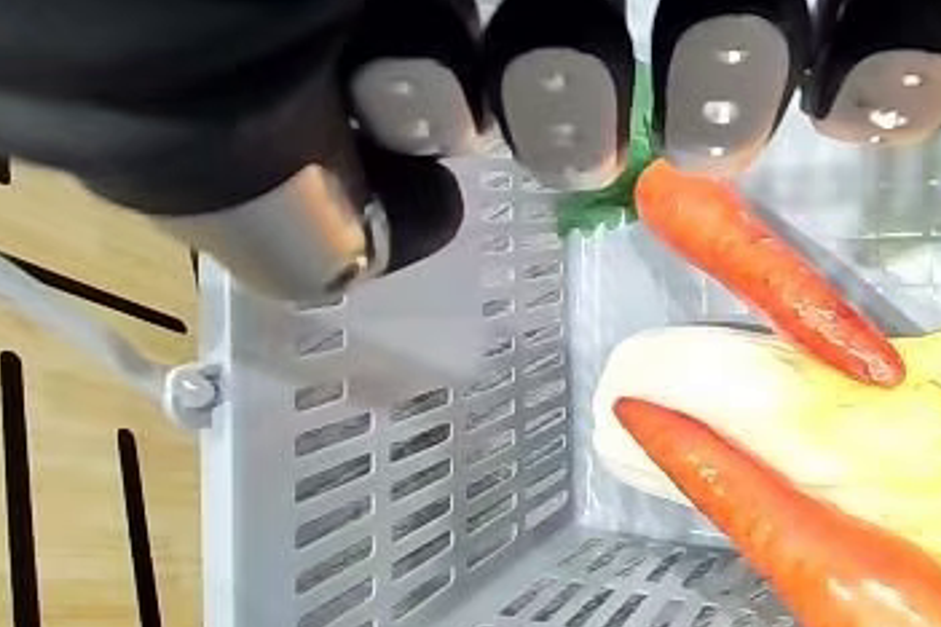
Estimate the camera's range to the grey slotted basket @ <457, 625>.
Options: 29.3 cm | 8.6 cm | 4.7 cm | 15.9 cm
29.3 cm
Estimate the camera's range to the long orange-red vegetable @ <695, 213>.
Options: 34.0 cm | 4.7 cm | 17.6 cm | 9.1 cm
34.0 cm
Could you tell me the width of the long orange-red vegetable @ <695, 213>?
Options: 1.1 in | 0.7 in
1.1 in
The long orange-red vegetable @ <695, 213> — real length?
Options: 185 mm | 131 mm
131 mm
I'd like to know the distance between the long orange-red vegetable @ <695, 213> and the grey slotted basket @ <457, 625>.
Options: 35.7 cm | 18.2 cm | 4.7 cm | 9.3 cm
18.2 cm
